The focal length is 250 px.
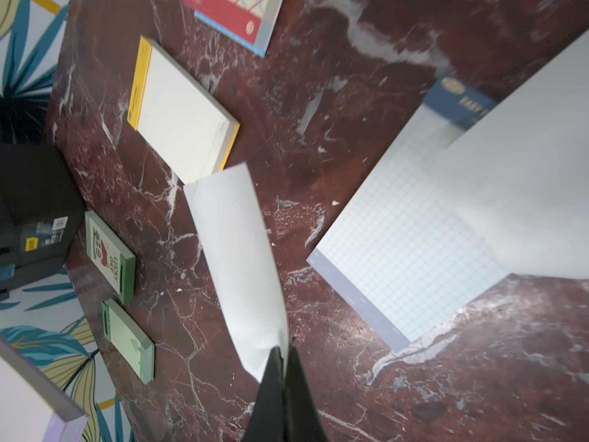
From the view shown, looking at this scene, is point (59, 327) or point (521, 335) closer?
point (521, 335)

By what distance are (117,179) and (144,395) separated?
16.64 inches

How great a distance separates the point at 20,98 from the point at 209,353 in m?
0.560

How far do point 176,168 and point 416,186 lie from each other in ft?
0.770

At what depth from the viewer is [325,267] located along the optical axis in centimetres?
20.2

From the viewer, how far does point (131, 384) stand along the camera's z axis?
0.535 meters

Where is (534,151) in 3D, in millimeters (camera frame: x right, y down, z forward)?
(117, -32, 127)

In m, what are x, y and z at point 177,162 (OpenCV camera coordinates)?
(-0.128, -0.059, 0.263)

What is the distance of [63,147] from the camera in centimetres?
45.2

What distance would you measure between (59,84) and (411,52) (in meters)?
0.549

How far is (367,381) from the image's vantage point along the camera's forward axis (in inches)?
8.66

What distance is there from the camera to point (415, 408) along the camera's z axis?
203 millimetres

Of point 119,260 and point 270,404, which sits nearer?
point 270,404

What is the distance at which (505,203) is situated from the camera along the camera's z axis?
0.445ft

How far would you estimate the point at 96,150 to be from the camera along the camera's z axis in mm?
384

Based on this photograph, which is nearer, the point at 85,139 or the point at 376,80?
the point at 376,80

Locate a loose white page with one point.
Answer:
(236, 249)

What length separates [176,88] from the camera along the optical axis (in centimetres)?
23.9
